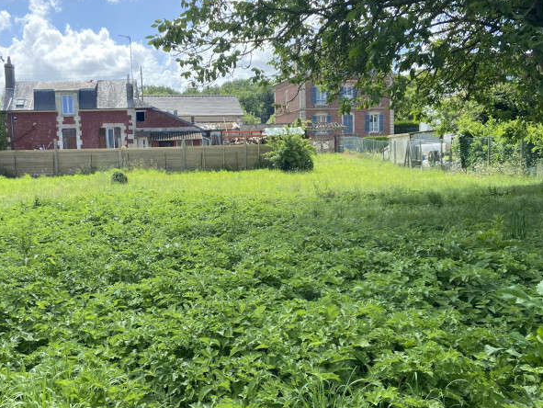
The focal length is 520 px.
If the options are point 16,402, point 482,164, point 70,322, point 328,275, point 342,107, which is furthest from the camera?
point 482,164

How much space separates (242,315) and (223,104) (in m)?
60.1

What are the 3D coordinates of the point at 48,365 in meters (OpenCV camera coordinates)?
(-1.57, 1.13, 3.52)

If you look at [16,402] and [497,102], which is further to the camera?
[497,102]

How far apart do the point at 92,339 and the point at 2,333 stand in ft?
2.79

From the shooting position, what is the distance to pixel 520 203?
11654 mm

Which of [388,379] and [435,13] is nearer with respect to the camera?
[388,379]

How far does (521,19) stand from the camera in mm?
9581

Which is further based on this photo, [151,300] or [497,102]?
[497,102]

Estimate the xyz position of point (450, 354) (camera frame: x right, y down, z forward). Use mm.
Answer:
(1134, 959, 3376)

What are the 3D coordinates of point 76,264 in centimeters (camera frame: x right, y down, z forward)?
(-250, 77, 651)

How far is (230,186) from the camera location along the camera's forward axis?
725 inches

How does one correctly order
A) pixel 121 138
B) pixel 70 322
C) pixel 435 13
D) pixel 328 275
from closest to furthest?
pixel 70 322
pixel 328 275
pixel 435 13
pixel 121 138

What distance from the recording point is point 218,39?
39.7 ft

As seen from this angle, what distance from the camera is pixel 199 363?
11.7 feet

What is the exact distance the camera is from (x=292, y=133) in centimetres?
2662

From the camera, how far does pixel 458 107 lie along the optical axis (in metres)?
18.6

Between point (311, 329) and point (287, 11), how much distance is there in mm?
9100

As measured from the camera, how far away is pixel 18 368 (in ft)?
12.3

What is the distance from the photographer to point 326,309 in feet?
13.7

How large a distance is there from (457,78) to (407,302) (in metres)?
11.9

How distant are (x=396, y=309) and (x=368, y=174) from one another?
19.0 m

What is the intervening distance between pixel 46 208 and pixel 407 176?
47.8 feet
